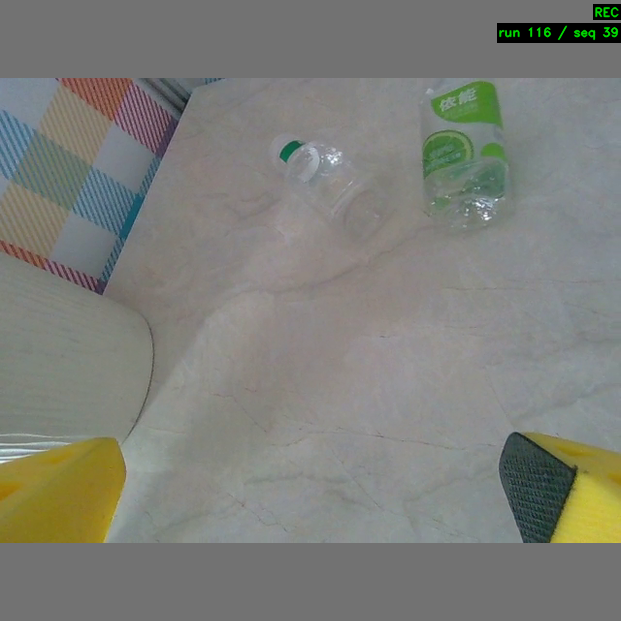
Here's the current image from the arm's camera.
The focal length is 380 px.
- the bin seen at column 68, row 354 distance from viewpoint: 16 in.
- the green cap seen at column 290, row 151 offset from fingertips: Left by 1 in, up by 2 in, forward by 14 in.
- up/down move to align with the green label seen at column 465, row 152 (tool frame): Up by 2 in.
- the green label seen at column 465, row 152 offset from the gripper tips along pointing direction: 9 in.
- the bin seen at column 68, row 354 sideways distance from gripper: Left by 10 in.
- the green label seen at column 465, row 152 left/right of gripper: Right.
